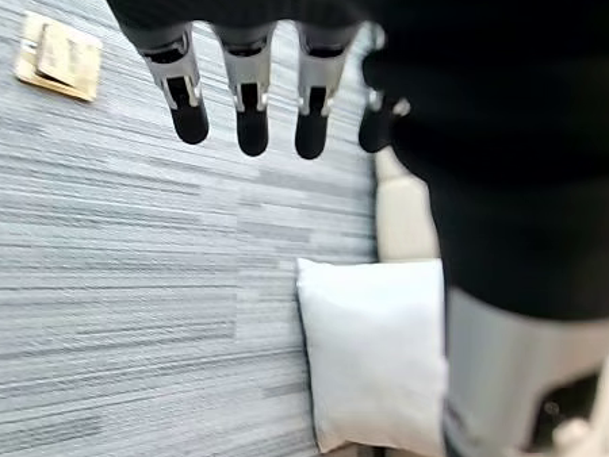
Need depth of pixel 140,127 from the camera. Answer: The estimated depth of pixel 140,127 from the camera is 768 mm.
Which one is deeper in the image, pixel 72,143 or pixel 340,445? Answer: Between pixel 340,445 and pixel 72,143, the more distant from the lens is pixel 340,445.
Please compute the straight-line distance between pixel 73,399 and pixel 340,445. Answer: The distance from pixel 73,399 to pixel 340,445 is 633 mm.
